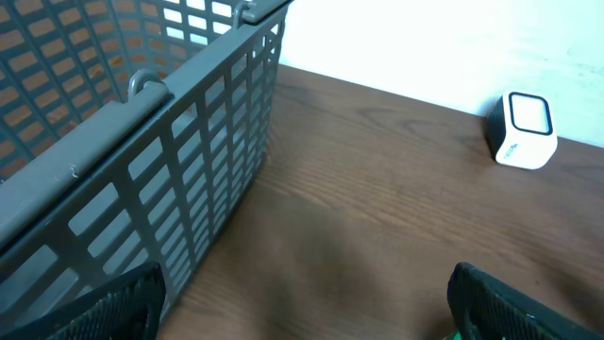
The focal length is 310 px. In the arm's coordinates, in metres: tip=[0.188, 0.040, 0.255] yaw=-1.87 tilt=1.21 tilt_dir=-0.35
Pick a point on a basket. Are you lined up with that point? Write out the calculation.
Basket: at (120, 198)
Spot straight below the gripper: below the image
Offset right in the image ~ -0.086 m
Offset up in the image ~ 0.052 m
Image right, in the arm's axes = (cos(yaw), sin(yaw)) = (cos(-1.87), sin(-1.87)) = (-0.295, -0.956)
Image up, in the arm's axes = (-sin(yaw), cos(yaw)) = (0.956, -0.295)
Move = offset right * image right + offset up * image up = -0.086 * (-0.295, -0.956) + 0.052 * (0.956, -0.295) = (0.075, 0.067) m
New position = tip + move = (0.188, 0.040) + (0.075, 0.067) = (0.263, 0.107) m
Distance to move = sqrt(0.075**2 + 0.067**2) = 0.101 m
Lined up (within 0.02 m)? 0.101 >= 0.02, so no
